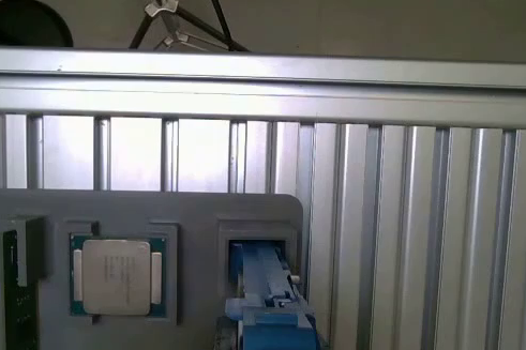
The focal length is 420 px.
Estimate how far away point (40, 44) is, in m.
1.00
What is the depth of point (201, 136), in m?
0.24
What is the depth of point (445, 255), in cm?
25.1
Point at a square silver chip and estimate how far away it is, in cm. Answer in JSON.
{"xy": [117, 265], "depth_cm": 22.7}
